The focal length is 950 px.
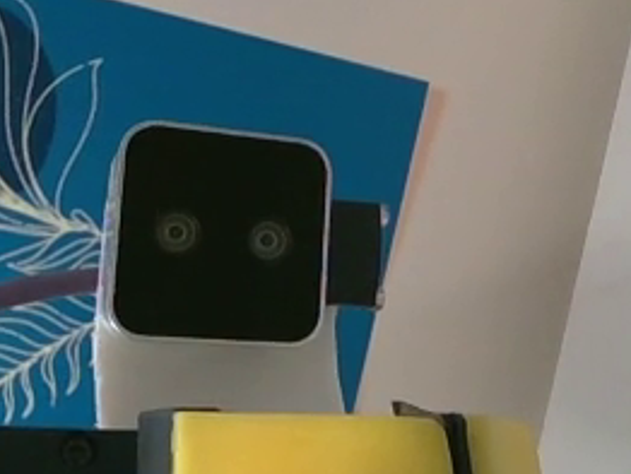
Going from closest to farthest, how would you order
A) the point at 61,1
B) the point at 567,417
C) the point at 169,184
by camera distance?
1. the point at 169,184
2. the point at 567,417
3. the point at 61,1

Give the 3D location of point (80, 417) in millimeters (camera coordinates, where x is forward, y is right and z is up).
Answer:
(744, -179, -139)

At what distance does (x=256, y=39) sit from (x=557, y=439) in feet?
1.256

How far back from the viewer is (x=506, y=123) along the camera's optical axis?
2.545 ft

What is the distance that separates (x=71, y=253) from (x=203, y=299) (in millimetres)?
581

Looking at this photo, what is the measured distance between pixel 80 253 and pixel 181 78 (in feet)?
0.515

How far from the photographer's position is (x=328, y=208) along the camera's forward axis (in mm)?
194

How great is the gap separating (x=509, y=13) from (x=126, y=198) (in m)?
0.650

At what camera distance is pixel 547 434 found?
2.252ft

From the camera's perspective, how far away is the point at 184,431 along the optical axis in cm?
11.6

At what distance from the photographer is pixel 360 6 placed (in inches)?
30.01

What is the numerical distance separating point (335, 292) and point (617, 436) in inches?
17.11

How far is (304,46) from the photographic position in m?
0.758

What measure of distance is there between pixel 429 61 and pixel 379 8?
0.195 ft

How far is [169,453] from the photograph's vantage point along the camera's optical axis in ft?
0.390

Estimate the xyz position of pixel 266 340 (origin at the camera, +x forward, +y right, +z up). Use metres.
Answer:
(0.188, -0.009, -0.020)

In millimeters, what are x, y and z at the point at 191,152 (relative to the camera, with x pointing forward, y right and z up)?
(187, -24, 17)

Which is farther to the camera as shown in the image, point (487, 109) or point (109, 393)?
point (487, 109)

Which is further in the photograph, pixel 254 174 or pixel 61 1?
pixel 61 1

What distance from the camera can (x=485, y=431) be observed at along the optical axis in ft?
0.337

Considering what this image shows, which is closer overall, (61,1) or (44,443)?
(44,443)

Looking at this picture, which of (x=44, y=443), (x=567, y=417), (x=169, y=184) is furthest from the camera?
(x=567, y=417)

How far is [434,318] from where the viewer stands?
77.0 cm
